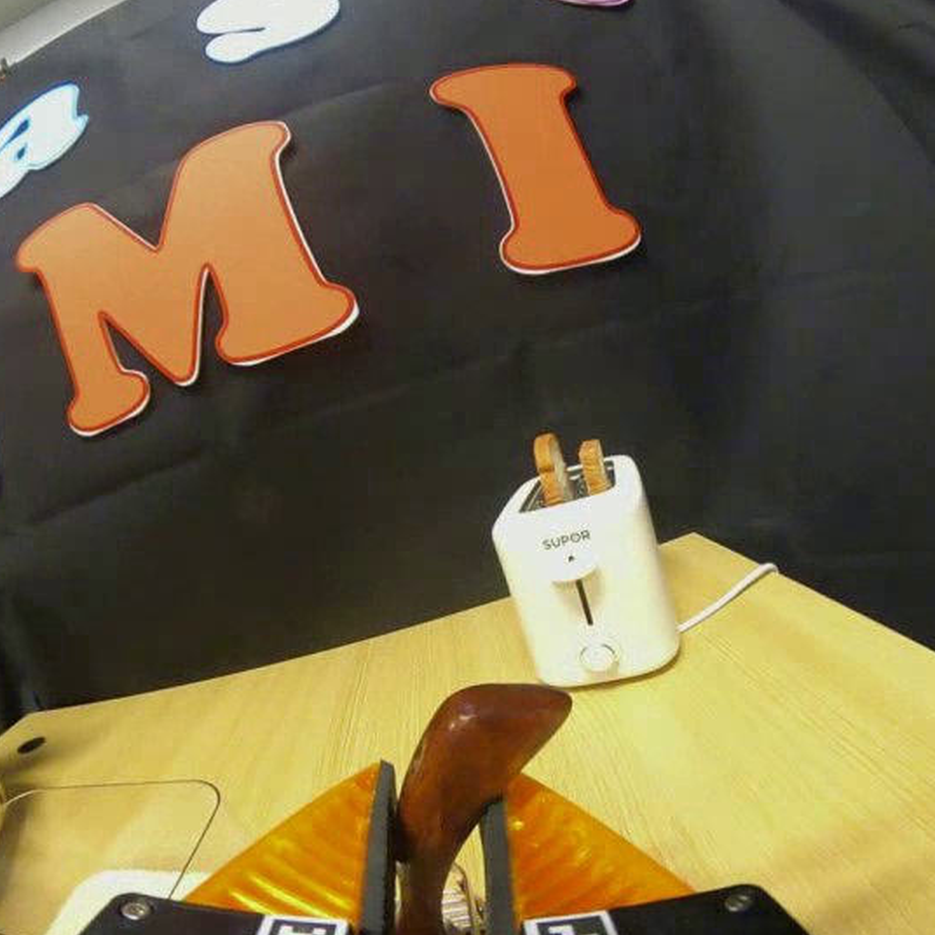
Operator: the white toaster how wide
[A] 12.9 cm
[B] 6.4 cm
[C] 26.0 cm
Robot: [A]
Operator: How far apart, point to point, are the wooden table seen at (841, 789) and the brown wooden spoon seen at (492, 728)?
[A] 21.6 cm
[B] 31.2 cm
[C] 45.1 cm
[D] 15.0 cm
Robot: [B]
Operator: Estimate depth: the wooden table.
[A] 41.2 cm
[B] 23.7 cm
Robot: [B]
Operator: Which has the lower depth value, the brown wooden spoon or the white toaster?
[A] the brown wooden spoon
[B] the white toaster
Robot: [A]
